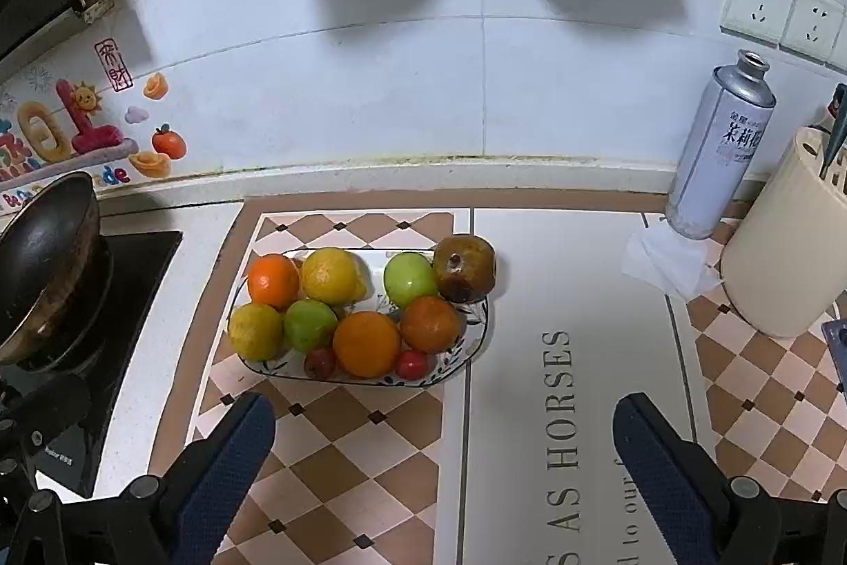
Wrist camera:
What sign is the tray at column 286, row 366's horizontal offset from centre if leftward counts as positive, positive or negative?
positive
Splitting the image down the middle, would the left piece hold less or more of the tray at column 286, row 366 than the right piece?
more
